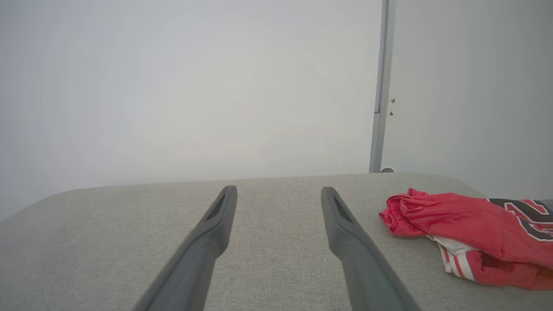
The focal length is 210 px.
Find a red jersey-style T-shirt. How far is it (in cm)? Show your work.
Pixel: (466, 224)
Edge pixels: (463, 278), (471, 197)
Size in the image = √((471 - 463)² + (278 - 197)²) = 81 px
Real size ≈ 9.5 cm
Distance = focal length × real size / size in the image = 210 × 9.5 / 81 = 24.6 cm
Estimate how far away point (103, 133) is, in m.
0.68
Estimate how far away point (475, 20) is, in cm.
51.9
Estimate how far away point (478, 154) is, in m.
0.64
